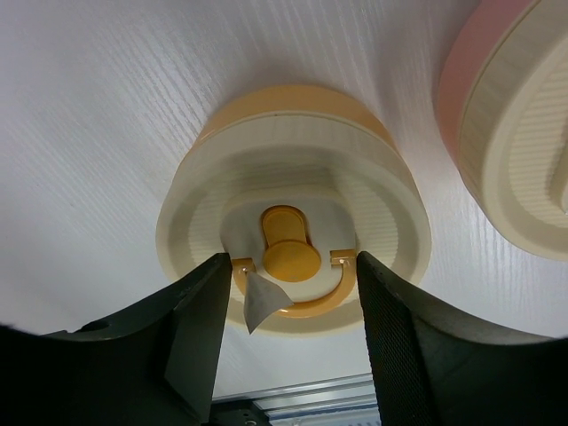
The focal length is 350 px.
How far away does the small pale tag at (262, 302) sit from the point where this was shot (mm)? about 132 mm
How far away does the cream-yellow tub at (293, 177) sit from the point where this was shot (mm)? about 123 mm
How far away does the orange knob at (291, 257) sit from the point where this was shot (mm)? about 139 mm
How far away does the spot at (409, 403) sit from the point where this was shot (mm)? about 77 mm
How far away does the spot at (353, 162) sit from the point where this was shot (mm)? about 119 mm
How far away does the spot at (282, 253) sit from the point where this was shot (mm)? about 138 mm
